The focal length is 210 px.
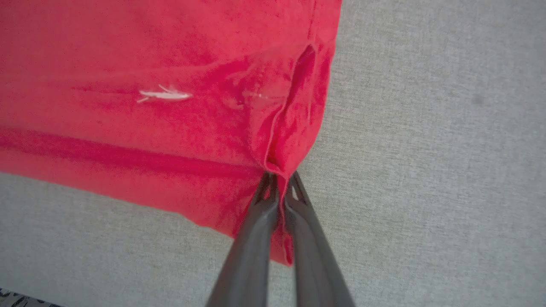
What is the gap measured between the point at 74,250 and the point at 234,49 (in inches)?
7.57

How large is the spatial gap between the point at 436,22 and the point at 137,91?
8.35 inches

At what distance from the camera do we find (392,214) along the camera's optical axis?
0.466 ft

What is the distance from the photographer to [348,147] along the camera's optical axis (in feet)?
0.47

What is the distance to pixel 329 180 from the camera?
14.3cm

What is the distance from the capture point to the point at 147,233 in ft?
0.49

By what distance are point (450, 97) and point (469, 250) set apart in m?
0.11

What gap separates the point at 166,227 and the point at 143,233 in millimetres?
18

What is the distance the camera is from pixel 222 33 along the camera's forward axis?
0.451 ft

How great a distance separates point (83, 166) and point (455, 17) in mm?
285

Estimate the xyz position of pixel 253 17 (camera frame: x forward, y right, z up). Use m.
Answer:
(0.137, -0.013, 0.089)

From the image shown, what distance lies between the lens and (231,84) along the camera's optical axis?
131 millimetres

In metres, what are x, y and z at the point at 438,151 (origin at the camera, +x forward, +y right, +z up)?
(0.141, 0.113, 0.000)

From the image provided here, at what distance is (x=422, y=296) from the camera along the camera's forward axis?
144mm

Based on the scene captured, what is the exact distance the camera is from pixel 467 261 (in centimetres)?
14.2

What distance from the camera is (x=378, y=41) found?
5.61 inches

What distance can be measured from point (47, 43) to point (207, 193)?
0.16 m

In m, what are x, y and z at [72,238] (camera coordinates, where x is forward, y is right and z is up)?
(0.153, -0.152, -0.066)
